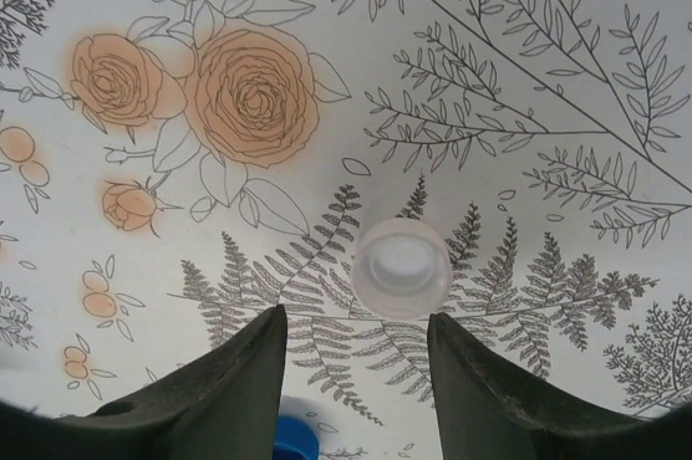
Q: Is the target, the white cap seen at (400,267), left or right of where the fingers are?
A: right
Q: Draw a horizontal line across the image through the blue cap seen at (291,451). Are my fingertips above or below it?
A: above
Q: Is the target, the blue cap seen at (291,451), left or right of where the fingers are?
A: left
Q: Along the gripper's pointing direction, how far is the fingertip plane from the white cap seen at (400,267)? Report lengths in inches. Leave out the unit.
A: 0.8
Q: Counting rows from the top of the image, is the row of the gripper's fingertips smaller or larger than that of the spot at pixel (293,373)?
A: smaller
